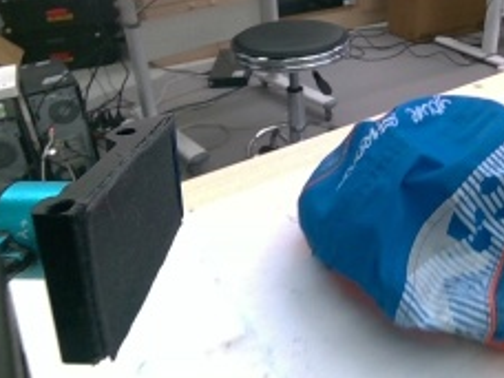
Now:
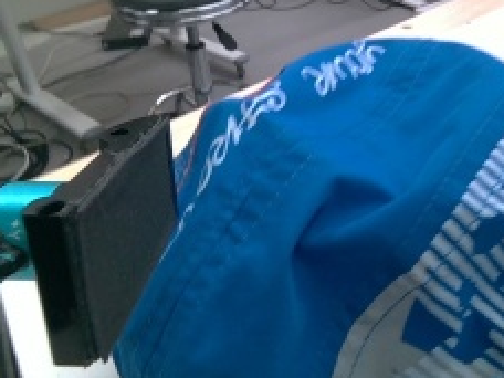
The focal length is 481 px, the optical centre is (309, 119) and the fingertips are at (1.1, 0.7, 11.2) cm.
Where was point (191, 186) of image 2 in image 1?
[349, 158]
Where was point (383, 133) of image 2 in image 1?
[445, 141]
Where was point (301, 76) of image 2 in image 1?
[405, 112]
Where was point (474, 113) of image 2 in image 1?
[487, 138]
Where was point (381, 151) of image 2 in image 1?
[441, 149]
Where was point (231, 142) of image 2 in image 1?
[372, 138]
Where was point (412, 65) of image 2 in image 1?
[465, 110]
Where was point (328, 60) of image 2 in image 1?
[418, 105]
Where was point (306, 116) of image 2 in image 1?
[407, 130]
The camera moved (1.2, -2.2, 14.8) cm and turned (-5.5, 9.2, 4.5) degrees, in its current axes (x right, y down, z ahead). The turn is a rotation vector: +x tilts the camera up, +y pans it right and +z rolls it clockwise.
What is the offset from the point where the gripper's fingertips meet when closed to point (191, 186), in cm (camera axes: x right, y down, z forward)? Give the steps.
Match in image 1: (349, 158)
Lens distortion: small
Corrected for the turn = (349, 158) rotated by (5.5, -9.2, -4.5) degrees = (273, 111)
Disparity in x = 273 - 191 = 82 px
Pixels from centre = 273 - 309 = -36 px
Depth = (focal length × move right - pixels from centre × move ahead) / disparity = (481 × 1.2 - (-36) × 14.8) / 82 = (577.2 - (-532.8)) / 82 = 1110 / 82 = 13.5 cm
Right of the camera = (x - centre x) × depth / focal length = (191 - 309) × 13.5 / 481 = -3.3 cm
Down from the camera = (y - centre y) × depth / focal length = (186 - 119) × 13.5 / 481 = 1.9 cm
From the fingertips = (right, down, depth) - fingertips = (-3.3, 1.9, 13.5) - (1.1, 0.7, 11.2) = (-4.4, 1.2, 2.3) cm
Between the fingers? no
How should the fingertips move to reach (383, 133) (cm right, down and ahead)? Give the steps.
Match in image 1: (445, 141)
Lens distortion: small
Corrected for the turn = (445, 141) rotated by (5.5, -9.2, -4.5) degrees = (364, 87)
Disparity in y = 87 - 133 = -46 px
Pixels from centre = 87 - 119 = -32 px
Depth = (focal length × move down - pixels from centre × move ahead) / disparity = (481 × (-2.2) - (-32) × 14.8) / (-46) = (-1058.2 - (-473.6)) / (-46) = -584.6 / (-46) = 12.7 cm
Right of the camera = (x - centre x) × depth / focal length = (383 - 309) × 12.7 / 481 = 2.0 cm
Down from the camera = (y - centre y) × depth / focal length = (133 - 119) × 12.7 / 481 = 0.4 cm
From the fingertips = (right, down, depth) - fingertips = (2.0, 0.4, 12.7) - (1.1, 0.7, 11.2) = (0.9, -0.3, 1.5) cm
Between the fingers? maybe
